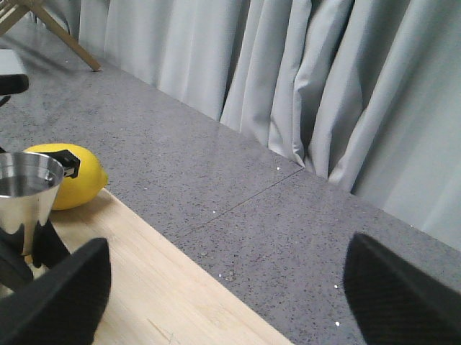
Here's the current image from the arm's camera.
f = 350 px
Assuming the jigger and the lemon were identical in real size, which would cover fewer pixels, the jigger or the lemon?
=> The lemon
Which side of the gripper, from the camera's view, would a correct description put the jigger on, left or right?
=> Left
